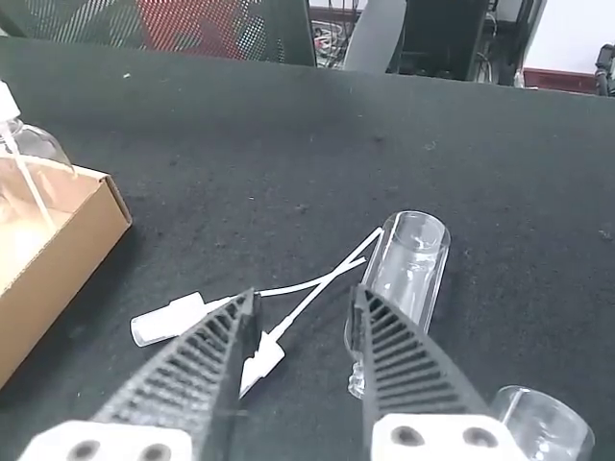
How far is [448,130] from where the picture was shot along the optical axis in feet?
1.24

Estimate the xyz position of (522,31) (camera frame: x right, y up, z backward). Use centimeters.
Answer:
(86.9, 76.8, -172.0)

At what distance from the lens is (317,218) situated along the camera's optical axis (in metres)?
0.33

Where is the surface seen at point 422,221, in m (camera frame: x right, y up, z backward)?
(0.078, 0.003, -0.282)

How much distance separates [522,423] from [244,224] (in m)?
0.22

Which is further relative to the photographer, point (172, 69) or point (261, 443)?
point (172, 69)

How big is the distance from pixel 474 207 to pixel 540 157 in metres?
0.08

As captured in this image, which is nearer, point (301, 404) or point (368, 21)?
point (301, 404)

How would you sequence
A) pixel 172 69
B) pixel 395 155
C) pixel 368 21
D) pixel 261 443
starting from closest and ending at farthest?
pixel 261 443 → pixel 395 155 → pixel 172 69 → pixel 368 21

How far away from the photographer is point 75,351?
28.0cm

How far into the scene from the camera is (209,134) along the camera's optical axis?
404 mm

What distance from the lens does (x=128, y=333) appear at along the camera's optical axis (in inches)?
11.18

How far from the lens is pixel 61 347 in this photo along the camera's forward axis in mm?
283

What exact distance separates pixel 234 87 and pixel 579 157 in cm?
31.7

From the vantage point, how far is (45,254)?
278 millimetres

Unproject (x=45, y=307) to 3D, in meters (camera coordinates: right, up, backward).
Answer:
(-0.167, -0.053, -0.286)

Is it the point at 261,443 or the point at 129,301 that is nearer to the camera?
the point at 261,443

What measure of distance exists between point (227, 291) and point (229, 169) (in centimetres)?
12.1

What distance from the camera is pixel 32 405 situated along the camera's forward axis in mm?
261

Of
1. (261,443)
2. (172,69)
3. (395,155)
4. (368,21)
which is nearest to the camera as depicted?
(261,443)

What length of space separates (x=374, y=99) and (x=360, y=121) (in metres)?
0.03

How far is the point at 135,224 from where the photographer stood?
0.34 metres

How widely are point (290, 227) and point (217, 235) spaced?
0.182 feet
